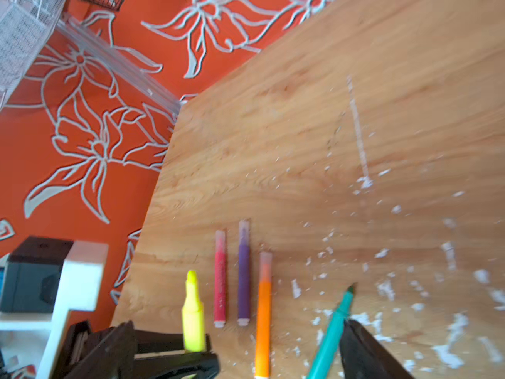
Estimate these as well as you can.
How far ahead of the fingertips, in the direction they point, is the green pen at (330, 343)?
0.098 m
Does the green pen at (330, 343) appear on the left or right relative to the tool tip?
Right
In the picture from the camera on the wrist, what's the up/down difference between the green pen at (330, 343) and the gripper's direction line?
Down 0.147 m
